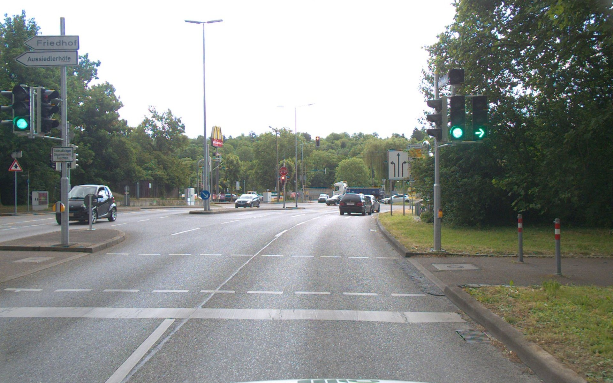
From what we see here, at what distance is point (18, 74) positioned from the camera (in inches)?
1562

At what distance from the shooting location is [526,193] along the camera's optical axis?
20383 millimetres

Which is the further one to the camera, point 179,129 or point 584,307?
point 179,129

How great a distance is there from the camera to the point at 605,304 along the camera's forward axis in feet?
19.8

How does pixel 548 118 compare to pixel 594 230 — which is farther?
pixel 548 118

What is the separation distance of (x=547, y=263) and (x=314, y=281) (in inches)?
200

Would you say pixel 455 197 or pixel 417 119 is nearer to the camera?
pixel 455 197

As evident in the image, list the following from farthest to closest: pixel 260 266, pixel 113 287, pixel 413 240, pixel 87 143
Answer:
1. pixel 87 143
2. pixel 413 240
3. pixel 260 266
4. pixel 113 287

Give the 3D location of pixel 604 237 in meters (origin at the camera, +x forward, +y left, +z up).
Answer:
(14.50, -8.24, -1.32)

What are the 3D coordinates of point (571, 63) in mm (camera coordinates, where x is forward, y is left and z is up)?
(20064, -10095, 4612)

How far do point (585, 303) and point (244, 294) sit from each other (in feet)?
14.8

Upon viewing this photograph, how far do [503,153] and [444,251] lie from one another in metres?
8.47

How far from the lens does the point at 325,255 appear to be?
12.0 metres

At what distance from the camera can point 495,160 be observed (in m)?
21.4

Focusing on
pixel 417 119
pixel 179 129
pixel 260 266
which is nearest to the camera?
pixel 260 266

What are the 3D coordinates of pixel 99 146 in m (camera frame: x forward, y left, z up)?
(46.66, 19.23, 3.63)

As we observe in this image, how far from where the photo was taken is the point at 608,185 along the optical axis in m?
17.8

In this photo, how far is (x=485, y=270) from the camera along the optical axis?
958 centimetres

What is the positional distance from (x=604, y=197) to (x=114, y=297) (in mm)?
16386

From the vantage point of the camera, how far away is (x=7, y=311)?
6270 millimetres

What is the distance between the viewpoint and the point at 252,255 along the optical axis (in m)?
11.7

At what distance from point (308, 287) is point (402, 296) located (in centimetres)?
147

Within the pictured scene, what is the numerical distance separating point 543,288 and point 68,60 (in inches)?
424
